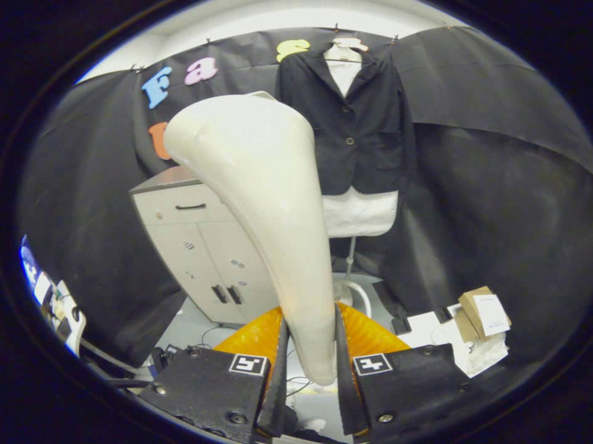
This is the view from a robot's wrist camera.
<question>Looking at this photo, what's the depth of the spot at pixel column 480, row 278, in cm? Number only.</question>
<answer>32</answer>
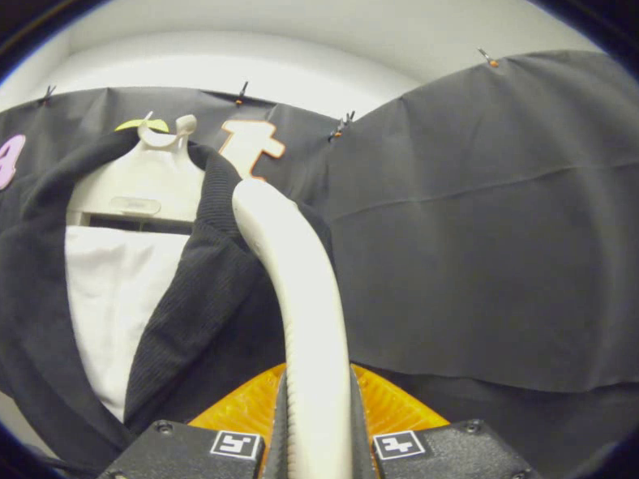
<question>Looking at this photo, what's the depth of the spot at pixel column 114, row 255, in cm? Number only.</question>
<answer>15</answer>
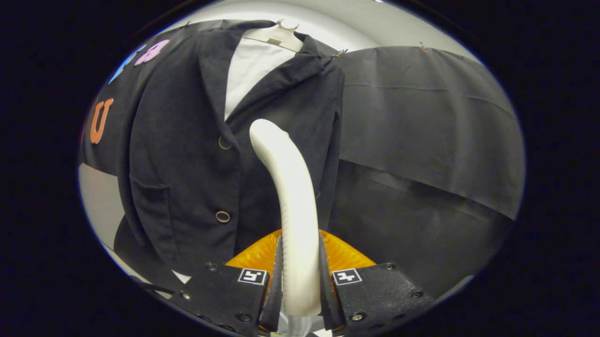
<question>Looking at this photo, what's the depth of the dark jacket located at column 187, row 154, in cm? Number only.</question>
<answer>14</answer>
